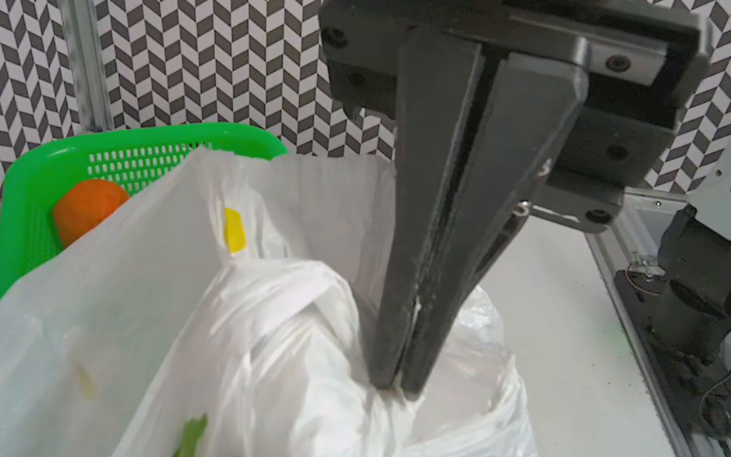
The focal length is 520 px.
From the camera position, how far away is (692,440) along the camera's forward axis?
0.468 metres

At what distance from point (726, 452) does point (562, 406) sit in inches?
5.25

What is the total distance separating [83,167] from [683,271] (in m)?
0.560

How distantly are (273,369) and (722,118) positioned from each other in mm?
783

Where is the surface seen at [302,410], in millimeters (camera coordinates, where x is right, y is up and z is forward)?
(-12, -33, 103)

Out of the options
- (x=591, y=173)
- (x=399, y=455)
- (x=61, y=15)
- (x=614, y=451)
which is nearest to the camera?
(x=399, y=455)

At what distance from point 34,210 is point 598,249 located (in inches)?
23.89

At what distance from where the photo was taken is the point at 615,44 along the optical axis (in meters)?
0.134

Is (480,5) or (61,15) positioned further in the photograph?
(61,15)

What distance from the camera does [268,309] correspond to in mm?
116

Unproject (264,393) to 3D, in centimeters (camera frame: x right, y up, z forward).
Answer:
(-2.0, -3.0, 10.5)

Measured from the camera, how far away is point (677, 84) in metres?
0.139

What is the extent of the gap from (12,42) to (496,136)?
64.7 centimetres

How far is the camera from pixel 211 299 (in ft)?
0.381

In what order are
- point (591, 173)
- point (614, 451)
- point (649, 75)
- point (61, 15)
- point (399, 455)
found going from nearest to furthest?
1. point (399, 455)
2. point (649, 75)
3. point (591, 173)
4. point (614, 451)
5. point (61, 15)

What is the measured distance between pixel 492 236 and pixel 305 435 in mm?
61

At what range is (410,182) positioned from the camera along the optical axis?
0.125 meters

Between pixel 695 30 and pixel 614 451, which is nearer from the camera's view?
pixel 695 30

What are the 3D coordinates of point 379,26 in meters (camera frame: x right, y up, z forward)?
(0.004, 0.050, 0.136)

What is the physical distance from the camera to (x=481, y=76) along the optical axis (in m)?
0.130

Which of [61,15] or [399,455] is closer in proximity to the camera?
[399,455]

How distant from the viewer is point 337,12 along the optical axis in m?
0.137

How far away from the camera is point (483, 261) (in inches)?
5.51
